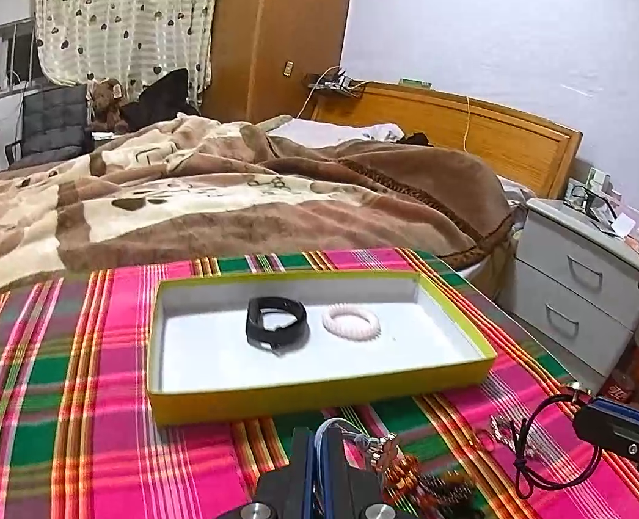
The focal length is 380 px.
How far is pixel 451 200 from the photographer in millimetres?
934

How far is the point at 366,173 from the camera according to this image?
42.86 inches

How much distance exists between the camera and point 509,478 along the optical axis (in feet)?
0.690

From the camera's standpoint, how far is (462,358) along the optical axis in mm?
332

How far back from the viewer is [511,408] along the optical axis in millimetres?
279

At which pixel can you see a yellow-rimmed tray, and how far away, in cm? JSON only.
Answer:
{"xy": [324, 395], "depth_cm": 25.0}

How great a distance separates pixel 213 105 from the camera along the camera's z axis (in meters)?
2.324

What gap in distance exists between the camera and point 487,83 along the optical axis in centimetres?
135.1

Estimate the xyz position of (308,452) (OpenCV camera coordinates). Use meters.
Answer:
(-0.003, 0.056, 0.099)

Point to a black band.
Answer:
(276, 325)

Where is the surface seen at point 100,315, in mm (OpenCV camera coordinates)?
(-218, 46, 326)

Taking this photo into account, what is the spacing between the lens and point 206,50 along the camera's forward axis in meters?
2.249

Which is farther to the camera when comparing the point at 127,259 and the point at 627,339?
the point at 627,339

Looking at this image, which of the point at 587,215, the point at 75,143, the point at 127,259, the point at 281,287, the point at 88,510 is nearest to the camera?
the point at 88,510

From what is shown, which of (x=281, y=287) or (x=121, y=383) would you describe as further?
(x=281, y=287)

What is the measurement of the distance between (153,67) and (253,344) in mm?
2616

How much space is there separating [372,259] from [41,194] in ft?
2.887

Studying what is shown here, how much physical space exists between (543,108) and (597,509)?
142.0 cm

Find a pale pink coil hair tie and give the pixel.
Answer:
(352, 325)

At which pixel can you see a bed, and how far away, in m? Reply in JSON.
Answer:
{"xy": [178, 188], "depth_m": 0.888}

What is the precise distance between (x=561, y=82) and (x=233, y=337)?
1464mm
